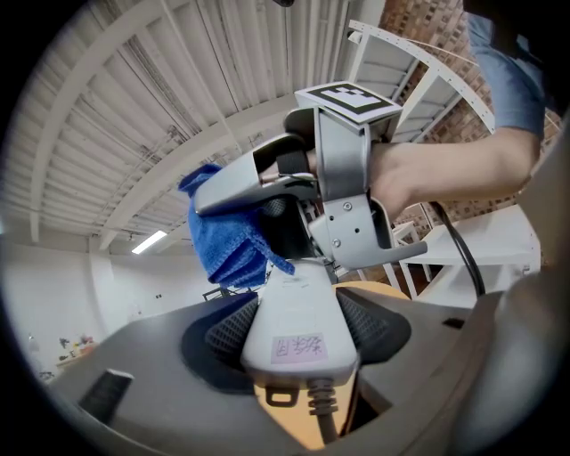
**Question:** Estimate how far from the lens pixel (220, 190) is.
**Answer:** 9.8 centimeters

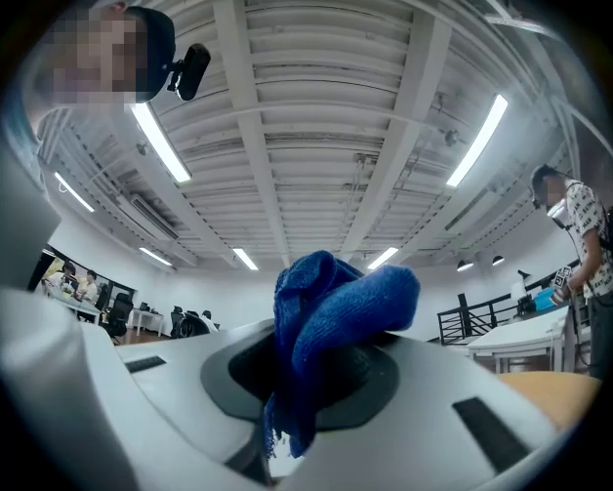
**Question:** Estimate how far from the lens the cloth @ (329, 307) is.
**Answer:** 7.4 centimeters

